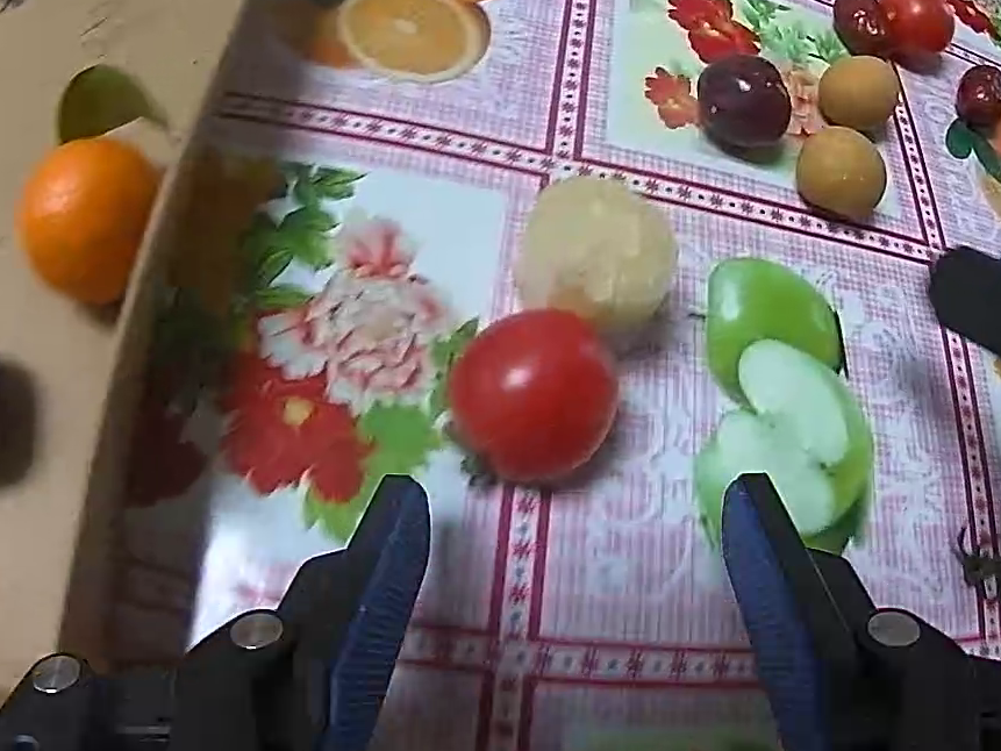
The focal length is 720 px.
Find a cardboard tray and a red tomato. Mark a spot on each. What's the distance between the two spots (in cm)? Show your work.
Cardboard tray: pixel (166, 193), depth ≈ 11.6 cm
Red tomato: pixel (533, 393), depth ≈ 12.8 cm
Gap across the image ≈ 7.6 cm
Depth gap = 12.8 − 11.6 = 1.2 cm
Distance = √(gap across the image² + depth gap²) = √(7.6² + 1.2²) = 7.7 cm
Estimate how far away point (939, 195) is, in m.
0.22
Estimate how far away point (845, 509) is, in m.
0.16
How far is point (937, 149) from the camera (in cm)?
23.5
